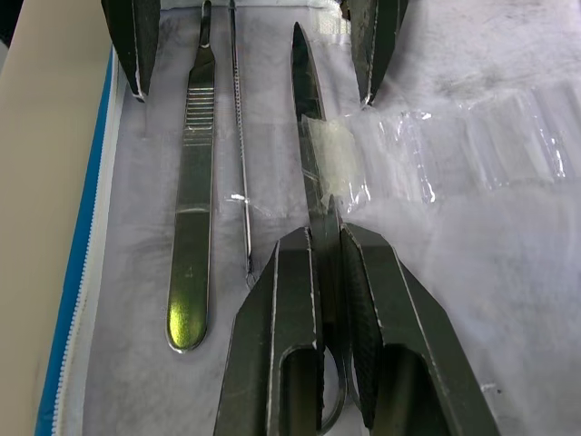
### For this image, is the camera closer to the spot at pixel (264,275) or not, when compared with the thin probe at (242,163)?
yep

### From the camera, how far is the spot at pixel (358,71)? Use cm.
approximately 12.2 centimeters

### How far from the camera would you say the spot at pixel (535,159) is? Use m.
approximately 0.118 meters

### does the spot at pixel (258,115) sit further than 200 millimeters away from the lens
nope

